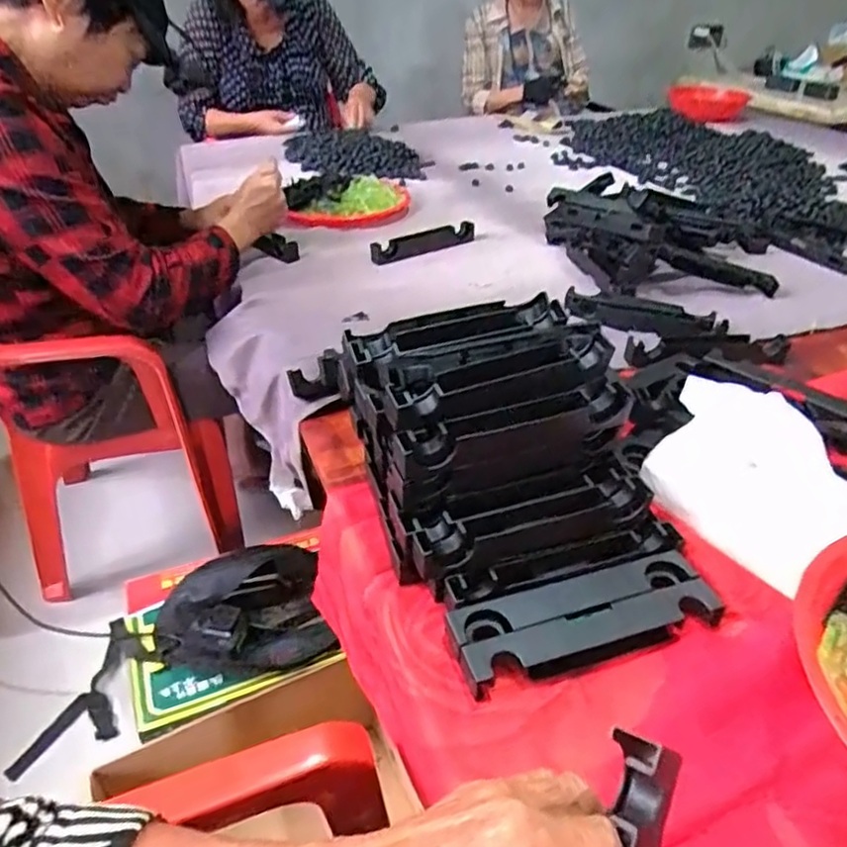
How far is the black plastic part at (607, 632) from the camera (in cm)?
46.7
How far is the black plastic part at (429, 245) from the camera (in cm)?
110.4
